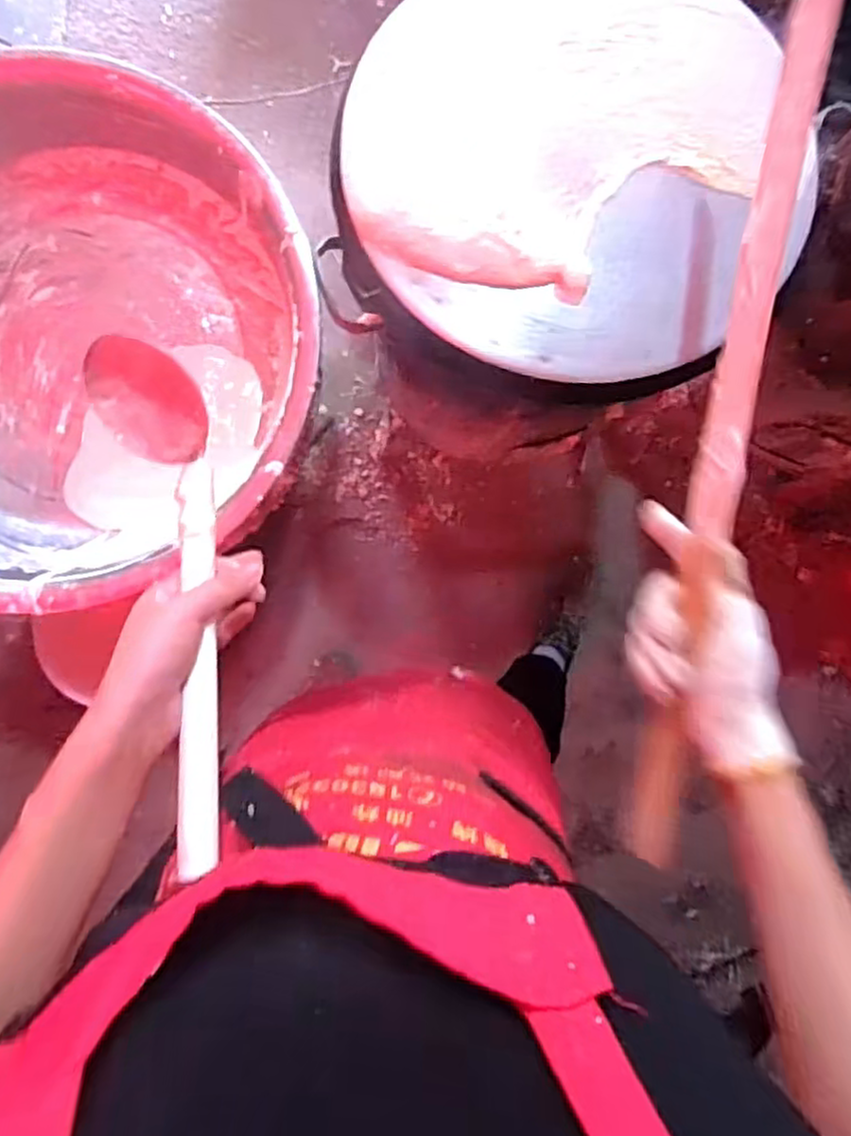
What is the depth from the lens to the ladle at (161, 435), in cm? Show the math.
Edges: (116, 335), (215, 866)
True span across the view ~ 32.9 cm
Span in pixels = sqrt((215 - 116)**2 + (866 - 335)**2) = 540 px
Focal length ~ 700 px
Distance from the camera = focal length * true span / span in pixels = 700 * 32.9 / 540 = 42.6 cm
